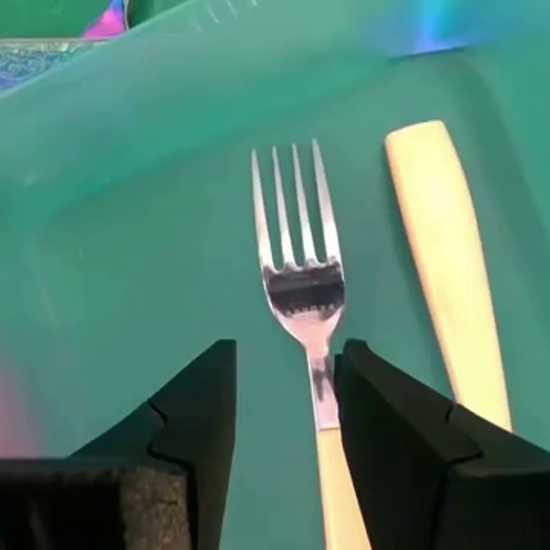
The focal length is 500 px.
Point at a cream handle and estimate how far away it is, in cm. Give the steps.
Position in the image: (423, 161)
Edge pixels: (422, 288), (484, 271)
Apparent span = sqrt((484 - 422)^2 + (288 - 271)^2) = 64 px
True span: about 1.8 cm
Distance from the camera = focal length * true span / apparent span = 500 * 1.8 / 64 = 14.1 cm
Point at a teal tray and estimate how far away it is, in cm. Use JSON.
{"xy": [46, 239], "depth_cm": 18.3}
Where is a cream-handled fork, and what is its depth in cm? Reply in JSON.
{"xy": [304, 284], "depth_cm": 15.2}
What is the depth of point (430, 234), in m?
0.142
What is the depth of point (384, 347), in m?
0.155
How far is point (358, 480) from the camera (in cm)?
8.8
